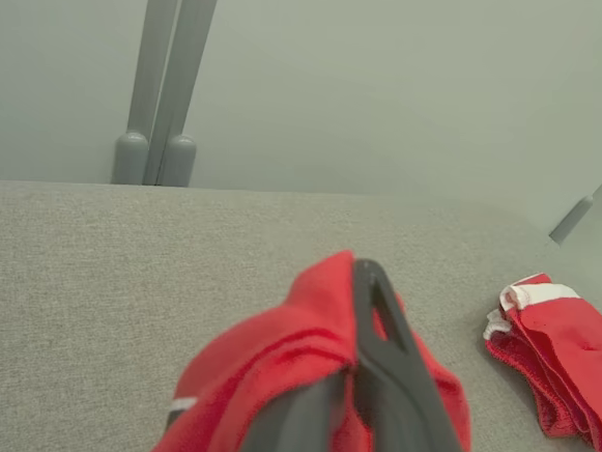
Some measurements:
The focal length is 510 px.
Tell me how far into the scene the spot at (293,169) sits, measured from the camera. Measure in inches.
Around 33.6 inches.
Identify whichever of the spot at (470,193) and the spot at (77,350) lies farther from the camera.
That's the spot at (470,193).
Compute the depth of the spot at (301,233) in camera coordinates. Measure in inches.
The camera is 17.7 inches from the spot at (301,233).
